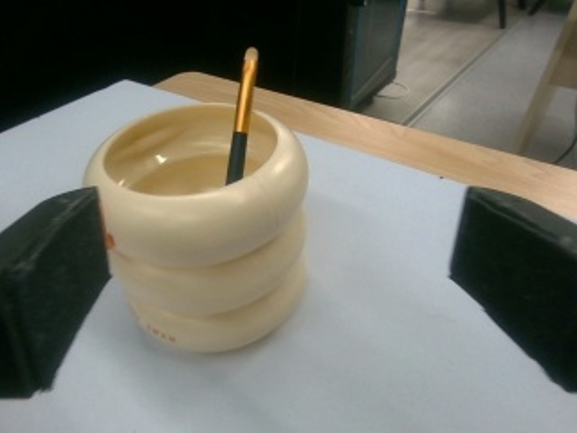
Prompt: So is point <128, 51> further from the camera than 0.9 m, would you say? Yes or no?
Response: Yes.

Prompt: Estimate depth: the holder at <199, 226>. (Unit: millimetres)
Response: 142 mm.

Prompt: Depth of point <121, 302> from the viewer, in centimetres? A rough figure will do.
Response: 23 cm.

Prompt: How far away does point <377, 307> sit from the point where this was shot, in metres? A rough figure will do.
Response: 0.23 m.

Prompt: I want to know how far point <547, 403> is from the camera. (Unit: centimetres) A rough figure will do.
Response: 19 cm.

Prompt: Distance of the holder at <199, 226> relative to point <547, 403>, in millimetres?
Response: 176 mm.

